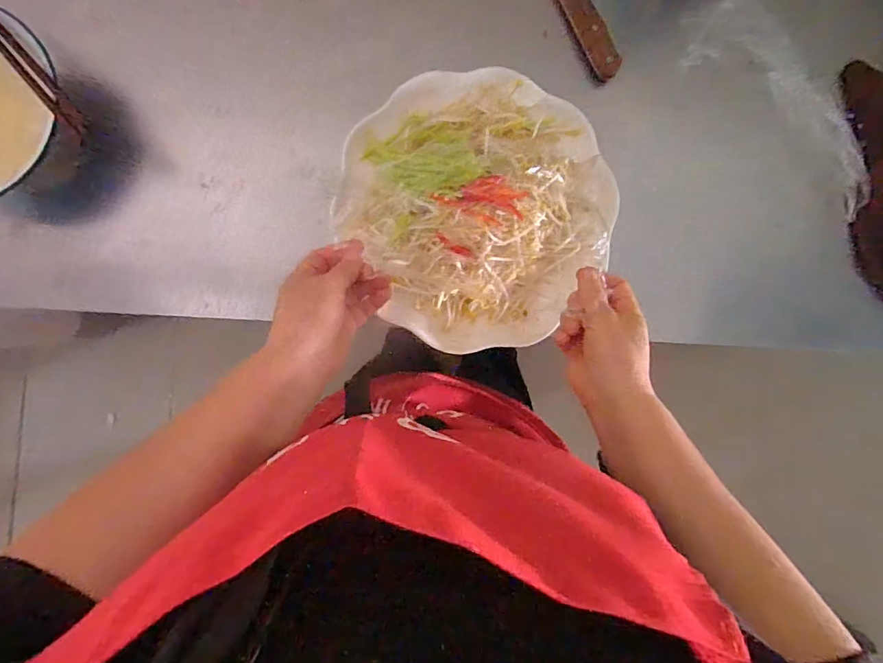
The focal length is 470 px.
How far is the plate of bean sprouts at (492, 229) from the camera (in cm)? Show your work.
Endpoints: (330, 211), (619, 211)
Real span ≈ 28.7 cm
Span in pixels = 619 - 330 = 289 px
Distance from the camera = focal length × real span / span in pixels = 470 × 28.7 / 289 = 46.7 cm
